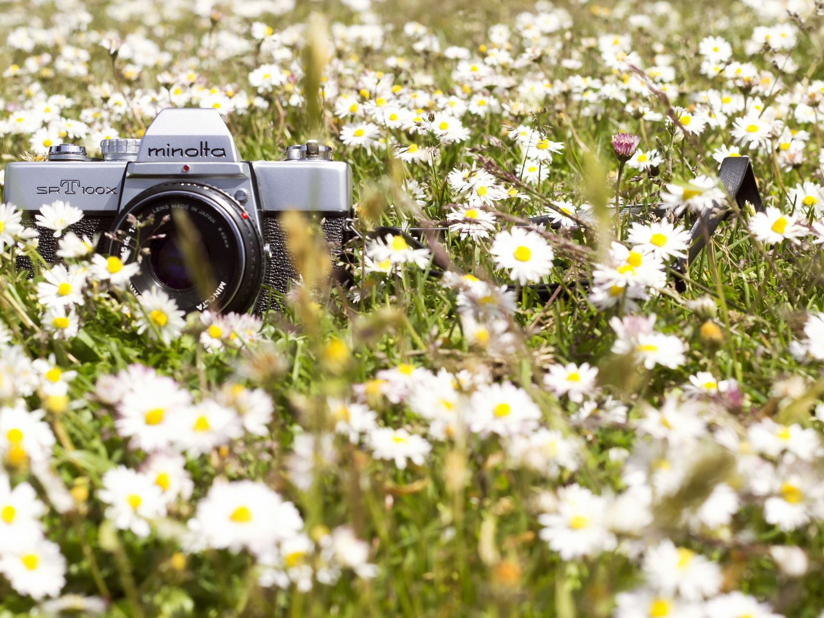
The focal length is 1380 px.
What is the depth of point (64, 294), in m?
0.50
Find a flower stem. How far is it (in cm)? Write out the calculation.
Position in the image: (617, 198)
Edge pixels: (616, 233), (621, 160)
Size in pixels = sqrt((621 - 616)**2 + (233 - 160)**2) = 73 px
Real size ~ 3.1 cm
Depth = focal length * real size / size in pixels = 1380 * 3.1 / 73 = 58.6 cm
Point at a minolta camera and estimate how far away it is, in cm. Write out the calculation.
Position in the image: (206, 199)
Edge pixels: (6, 186), (346, 223)
Size in pixels = sqrt((346 - 6)**2 + (223 - 186)**2) = 342 px
Real size ~ 13.7 cm
Depth = focal length * real size / size in pixels = 1380 * 13.7 / 342 = 55.3 cm
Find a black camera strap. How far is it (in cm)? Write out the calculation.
Position in the image: (699, 229)
Edge pixels: (360, 235), (760, 202)
Size in pixels = sqrt((760 - 360)**2 + (235 - 202)**2) = 401 px
Real size ~ 16.7 cm
Depth = focal length * real size / size in pixels = 1380 * 16.7 / 401 = 57.5 cm
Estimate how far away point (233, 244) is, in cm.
53.5
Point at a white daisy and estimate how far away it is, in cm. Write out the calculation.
Position in the image: (244, 518)
Edge pixels: (189, 520), (302, 519)
Size in pixels = sqrt((302 - 189)**2 + (520 - 519)**2) = 113 px
Real size ~ 3.3 cm
Depth = focal length * real size / size in pixels = 1380 * 3.3 / 113 = 40.3 cm
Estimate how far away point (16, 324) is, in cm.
50.0
